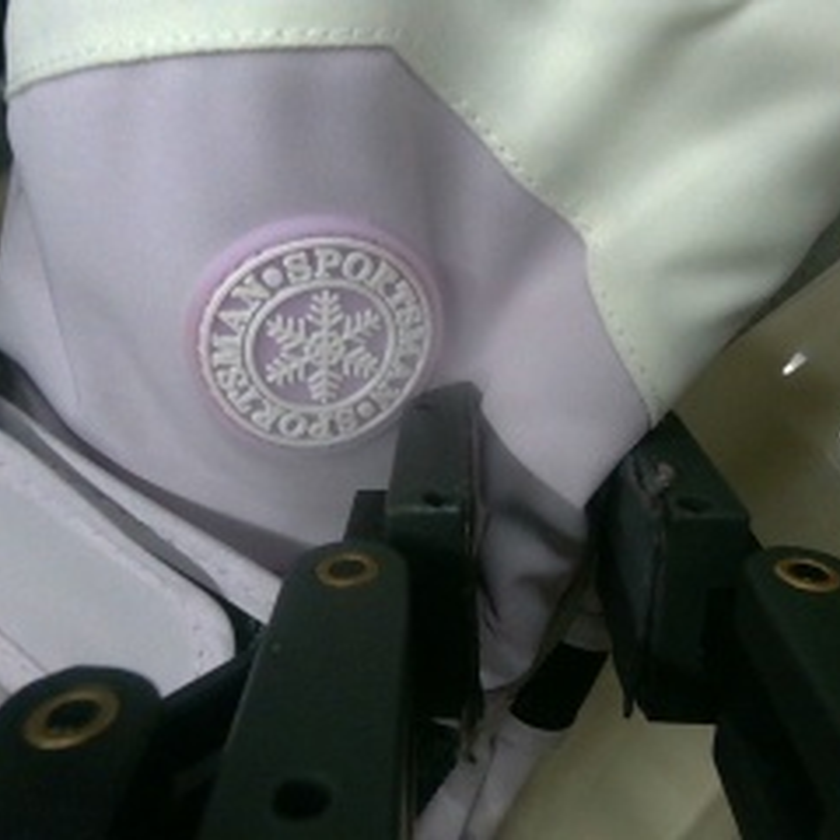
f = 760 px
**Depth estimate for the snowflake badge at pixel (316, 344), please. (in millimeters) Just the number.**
79

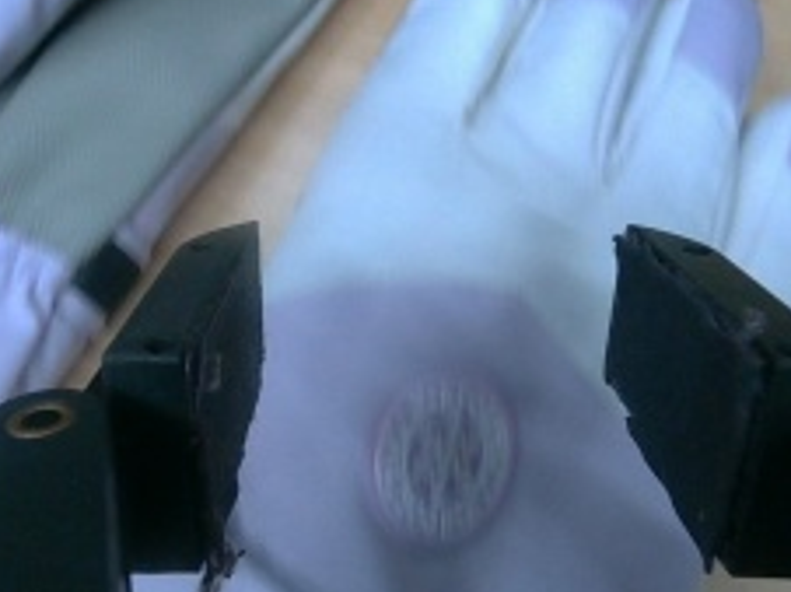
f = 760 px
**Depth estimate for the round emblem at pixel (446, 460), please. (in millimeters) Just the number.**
133

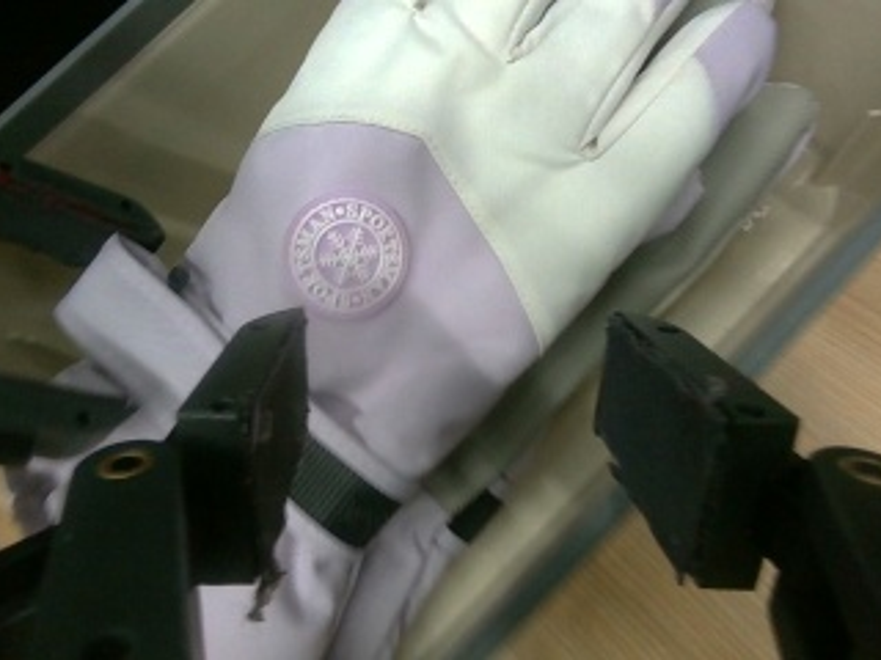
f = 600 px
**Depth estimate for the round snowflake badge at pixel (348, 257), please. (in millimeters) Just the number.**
144

